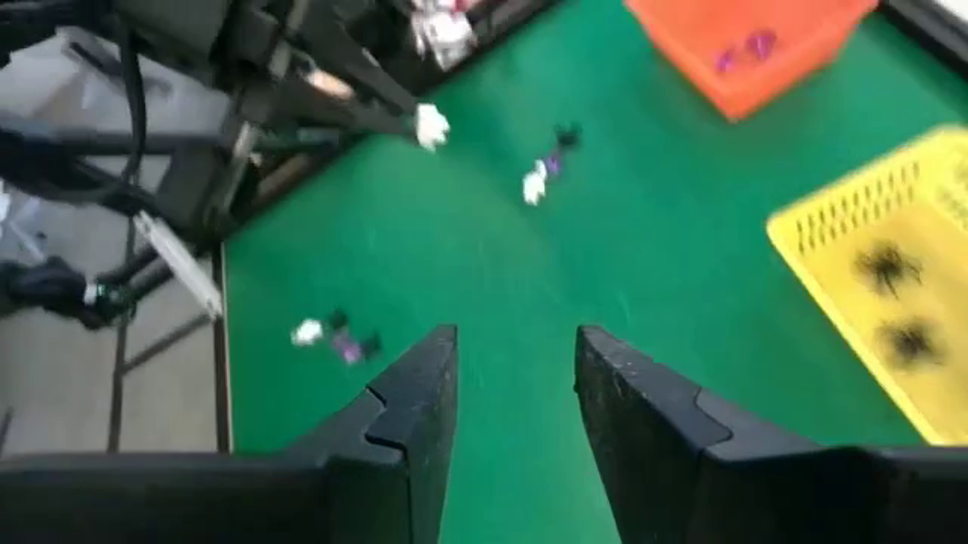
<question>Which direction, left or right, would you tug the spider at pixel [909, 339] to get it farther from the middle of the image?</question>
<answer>right</answer>
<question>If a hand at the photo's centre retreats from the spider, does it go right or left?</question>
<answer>left</answer>
